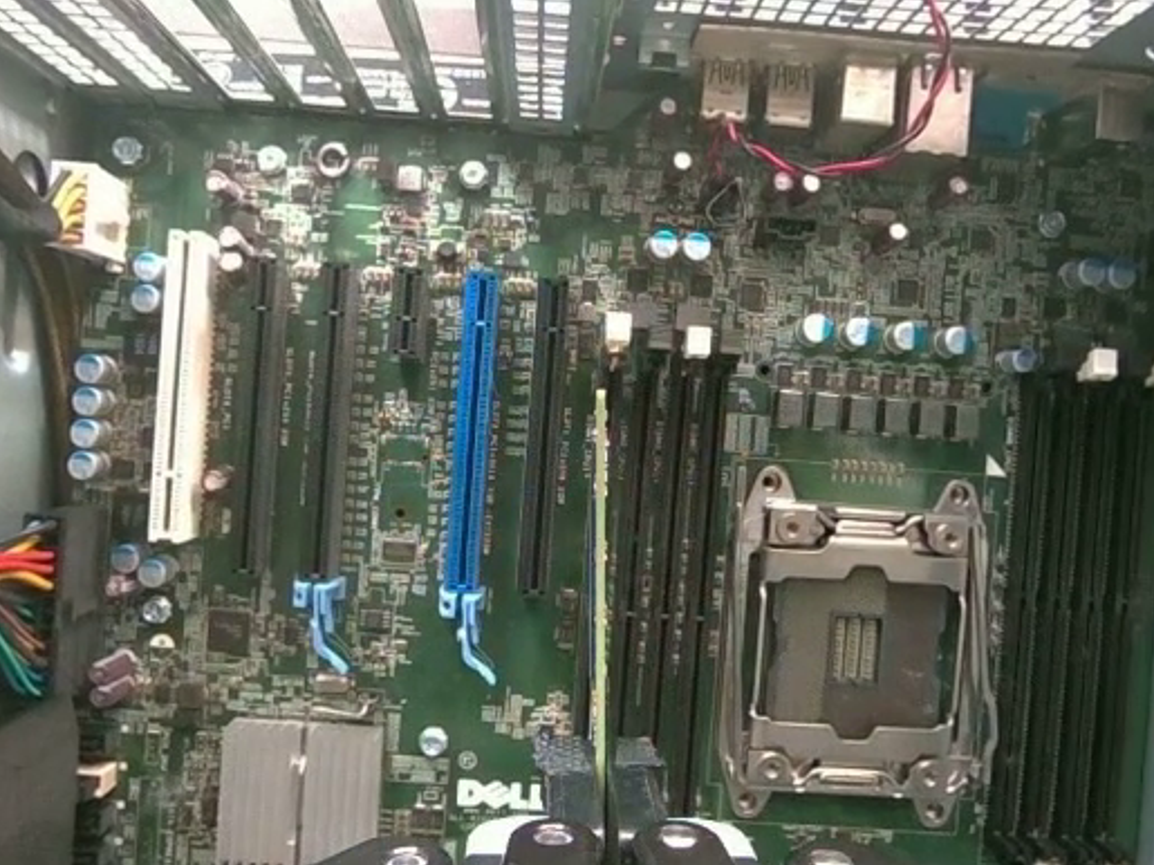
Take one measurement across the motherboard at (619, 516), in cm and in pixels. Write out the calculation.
Real span ≈ 29.5 cm
Edge pixels: (113, 518), (1137, 515)
Span in pixels = √((1137 - 113)² + (518 - 515)²) = 1024 px
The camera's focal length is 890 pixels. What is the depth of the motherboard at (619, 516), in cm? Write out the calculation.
Depth = focal length · real span / span in pixels = 890 · 29.5 / 1024 = 25.6 cm
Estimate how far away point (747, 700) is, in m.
0.254
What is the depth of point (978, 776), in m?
0.254
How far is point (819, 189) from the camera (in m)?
0.250
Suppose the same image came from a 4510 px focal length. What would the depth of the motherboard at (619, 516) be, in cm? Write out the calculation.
Depth = focal length · real span / span in pixels = 4510 · 29.5 / 1024 = 129.9 cm
